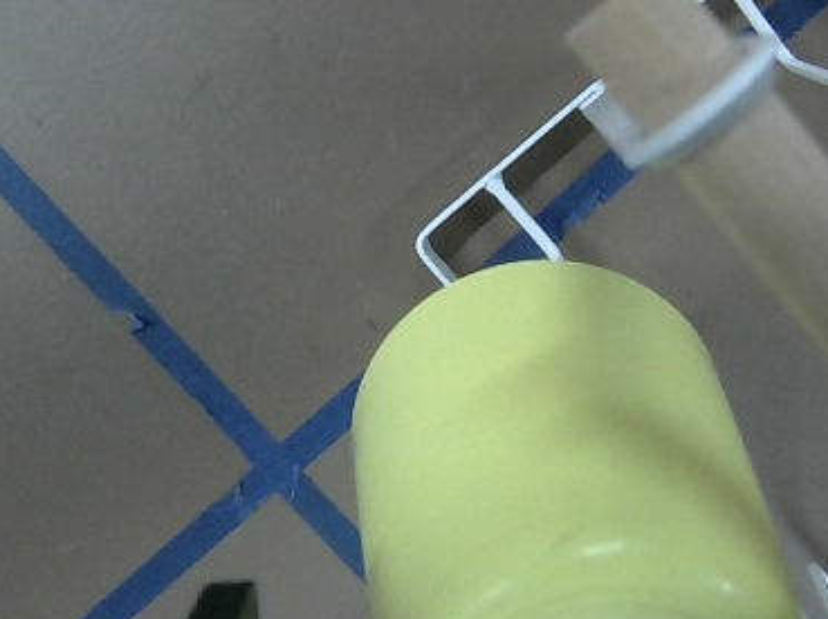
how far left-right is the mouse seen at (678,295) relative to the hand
mouse not visible
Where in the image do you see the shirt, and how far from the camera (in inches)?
not in frame
